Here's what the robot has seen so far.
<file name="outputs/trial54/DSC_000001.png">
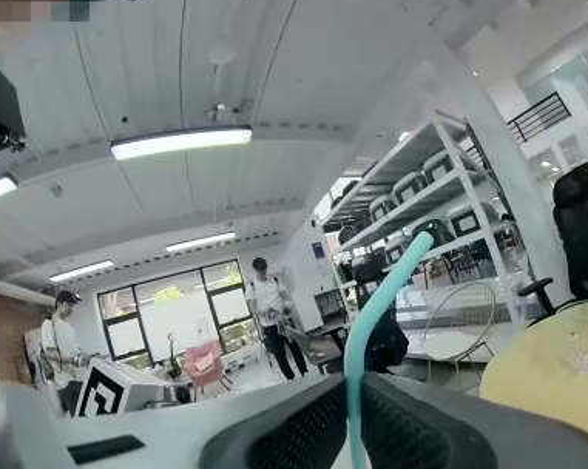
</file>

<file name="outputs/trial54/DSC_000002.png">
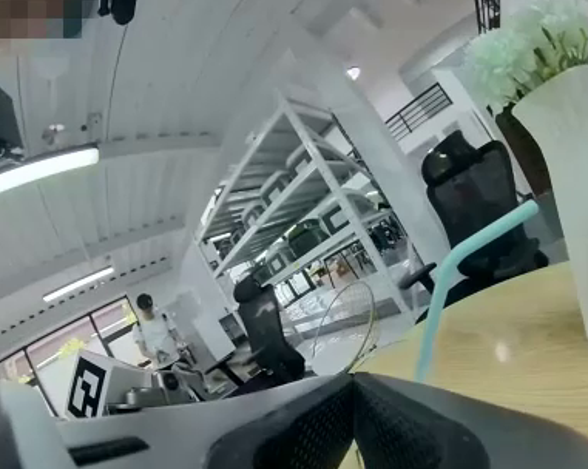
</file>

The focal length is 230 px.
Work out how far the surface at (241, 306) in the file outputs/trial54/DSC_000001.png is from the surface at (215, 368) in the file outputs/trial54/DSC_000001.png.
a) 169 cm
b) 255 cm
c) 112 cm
a)
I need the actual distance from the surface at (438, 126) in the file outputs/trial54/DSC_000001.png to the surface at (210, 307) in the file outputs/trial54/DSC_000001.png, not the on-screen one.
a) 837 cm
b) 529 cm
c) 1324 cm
b)
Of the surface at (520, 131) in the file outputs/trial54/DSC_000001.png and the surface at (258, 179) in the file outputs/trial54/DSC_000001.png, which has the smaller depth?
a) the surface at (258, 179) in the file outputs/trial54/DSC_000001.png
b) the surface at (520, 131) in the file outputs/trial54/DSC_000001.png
a)
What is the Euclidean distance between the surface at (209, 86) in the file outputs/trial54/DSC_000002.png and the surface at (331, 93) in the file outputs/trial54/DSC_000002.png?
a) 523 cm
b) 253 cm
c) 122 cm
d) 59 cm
c)
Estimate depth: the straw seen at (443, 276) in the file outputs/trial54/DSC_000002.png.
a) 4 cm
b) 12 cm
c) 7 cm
b)
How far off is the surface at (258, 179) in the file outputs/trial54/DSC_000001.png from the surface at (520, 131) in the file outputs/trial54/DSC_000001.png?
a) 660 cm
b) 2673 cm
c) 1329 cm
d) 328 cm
a)
